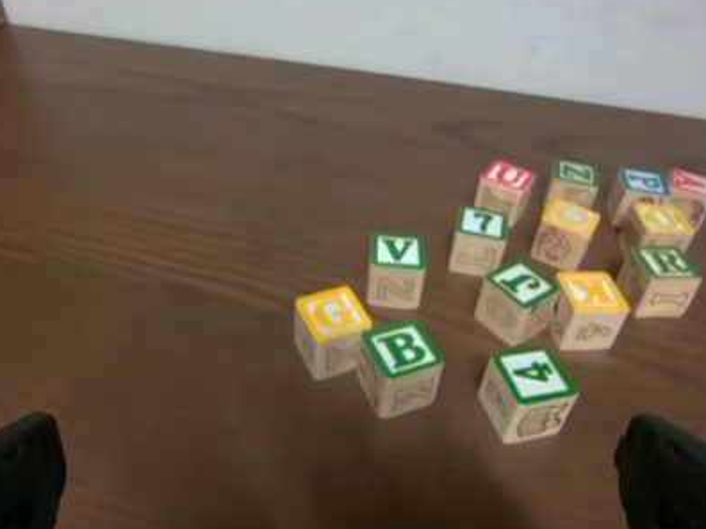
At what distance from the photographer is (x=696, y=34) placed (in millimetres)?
513

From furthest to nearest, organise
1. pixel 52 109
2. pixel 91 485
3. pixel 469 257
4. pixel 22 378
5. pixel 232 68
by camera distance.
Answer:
pixel 232 68 → pixel 52 109 → pixel 469 257 → pixel 22 378 → pixel 91 485

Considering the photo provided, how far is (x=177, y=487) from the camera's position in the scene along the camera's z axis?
0.245m

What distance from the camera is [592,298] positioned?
1.006ft

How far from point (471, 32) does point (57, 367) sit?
1.519ft

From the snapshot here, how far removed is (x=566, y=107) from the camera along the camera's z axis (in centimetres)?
55.2

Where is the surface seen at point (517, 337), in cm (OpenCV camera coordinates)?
(8.7, 3.9, 31.2)

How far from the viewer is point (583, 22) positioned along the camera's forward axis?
526 mm

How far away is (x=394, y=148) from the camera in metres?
0.473

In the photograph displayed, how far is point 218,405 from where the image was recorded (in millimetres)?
277

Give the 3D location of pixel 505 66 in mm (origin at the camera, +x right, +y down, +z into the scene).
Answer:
(150, -195, 566)

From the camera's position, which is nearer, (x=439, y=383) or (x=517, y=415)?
(x=517, y=415)

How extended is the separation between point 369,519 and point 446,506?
0.033 m

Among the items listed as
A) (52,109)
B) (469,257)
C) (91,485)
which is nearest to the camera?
(91,485)

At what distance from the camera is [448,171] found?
45.1 cm

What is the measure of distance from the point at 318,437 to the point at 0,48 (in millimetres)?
565

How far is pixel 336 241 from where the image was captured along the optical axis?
37.6cm

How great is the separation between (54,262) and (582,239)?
31.8 cm

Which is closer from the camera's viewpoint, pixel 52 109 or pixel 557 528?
pixel 557 528

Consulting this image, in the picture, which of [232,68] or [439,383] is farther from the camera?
[232,68]

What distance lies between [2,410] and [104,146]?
0.806 ft

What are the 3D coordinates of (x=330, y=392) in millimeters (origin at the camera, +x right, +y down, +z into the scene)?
(-11, 63, 287)

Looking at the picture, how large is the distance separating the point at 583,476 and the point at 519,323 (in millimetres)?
78
